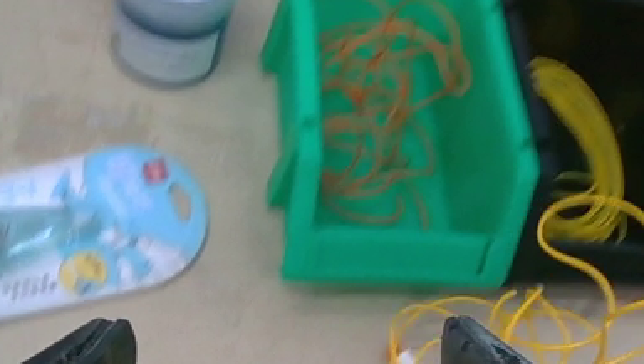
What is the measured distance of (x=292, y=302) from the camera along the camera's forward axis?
0.372m

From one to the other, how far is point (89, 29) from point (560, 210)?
30.1cm

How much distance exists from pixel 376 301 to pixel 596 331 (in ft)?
0.446

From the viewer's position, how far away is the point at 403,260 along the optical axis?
14.11 inches

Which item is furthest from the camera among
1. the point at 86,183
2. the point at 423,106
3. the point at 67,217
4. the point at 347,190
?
the point at 423,106

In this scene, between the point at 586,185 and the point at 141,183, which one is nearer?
the point at 141,183

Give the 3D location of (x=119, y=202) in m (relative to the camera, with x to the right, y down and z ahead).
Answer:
(-0.104, 0.011, 0.369)

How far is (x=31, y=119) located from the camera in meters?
0.381

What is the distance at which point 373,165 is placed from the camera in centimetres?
42.3

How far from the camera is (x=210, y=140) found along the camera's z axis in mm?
406

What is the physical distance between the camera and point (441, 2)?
42.5 centimetres

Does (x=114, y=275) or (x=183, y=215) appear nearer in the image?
(x=114, y=275)

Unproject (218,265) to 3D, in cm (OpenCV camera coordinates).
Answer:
(-5.3, 4.3, 37.0)

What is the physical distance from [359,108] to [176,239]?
14.0 centimetres

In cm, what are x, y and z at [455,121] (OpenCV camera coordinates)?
(7.8, -3.5, 42.6)

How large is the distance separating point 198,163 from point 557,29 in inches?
9.65

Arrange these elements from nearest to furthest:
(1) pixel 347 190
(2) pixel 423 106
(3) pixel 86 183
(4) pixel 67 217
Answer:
(4) pixel 67 217
(3) pixel 86 183
(1) pixel 347 190
(2) pixel 423 106

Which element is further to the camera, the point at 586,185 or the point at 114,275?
the point at 586,185

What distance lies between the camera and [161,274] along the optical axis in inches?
14.05

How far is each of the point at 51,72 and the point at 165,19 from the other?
0.263 feet

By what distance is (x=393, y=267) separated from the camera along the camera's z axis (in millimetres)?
358

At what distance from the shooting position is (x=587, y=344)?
1.335 feet

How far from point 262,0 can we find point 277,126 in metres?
0.096
